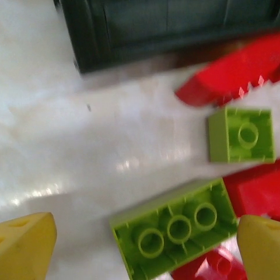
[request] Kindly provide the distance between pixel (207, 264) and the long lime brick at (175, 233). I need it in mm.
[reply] My estimate is 23 millimetres.
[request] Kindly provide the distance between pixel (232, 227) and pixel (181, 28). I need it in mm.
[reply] My estimate is 105 millimetres.
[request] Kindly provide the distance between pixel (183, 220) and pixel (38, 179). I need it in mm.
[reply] My estimate is 81 millimetres.
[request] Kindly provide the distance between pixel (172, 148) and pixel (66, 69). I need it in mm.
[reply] My estimate is 79 millimetres.
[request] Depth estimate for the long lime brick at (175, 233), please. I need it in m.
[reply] 0.122 metres, roughly.
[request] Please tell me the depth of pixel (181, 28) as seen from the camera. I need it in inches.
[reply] Estimated at 4.2 inches.
